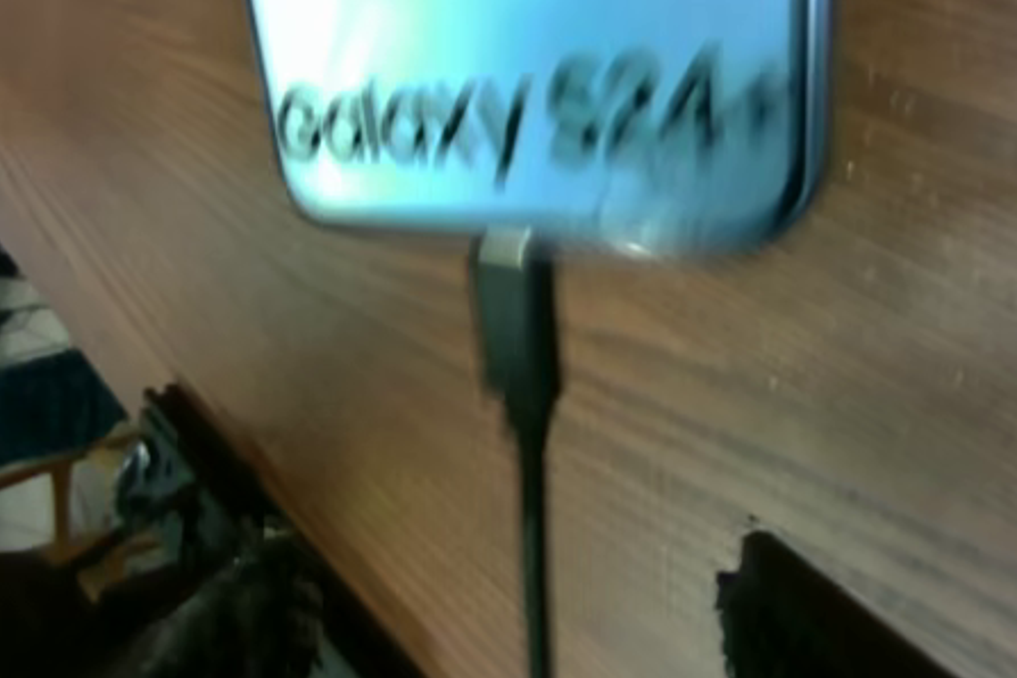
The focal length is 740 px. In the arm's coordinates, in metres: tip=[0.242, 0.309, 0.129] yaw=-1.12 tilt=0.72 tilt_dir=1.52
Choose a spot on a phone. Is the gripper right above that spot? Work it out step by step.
Phone: at (544, 53)
Going straight down, the gripper lands at: (842, 383)
Error right in the picture ≈ 0.008 m, ignoring height (the point only appears left of the landing spot because of the viewpoint)
Error up in the picture ≈ 0.062 m
Picture right, in the arm's axes = (cos(yaw), sin(yaw)) = (cos(-1.12), sin(-1.12)) = (0.436, -0.900)
Picture up, in the arm's axes = (-sin(yaw), cos(yaw)) = (0.900, 0.436)
Move = error right · picture right + error up · picture up = 0.008 · (0.436, -0.900) + 0.062 · (0.900, 0.436) = (0.059, 0.020) m
Goal = tip + move = (0.242, 0.309) + (0.059, 0.020) = (0.301, 0.329) m
Distance to move = √(0.059² + 0.020²) = 0.062 m
Lined up (within 0.02 m)? 0.062 ≥ 0.02, so no
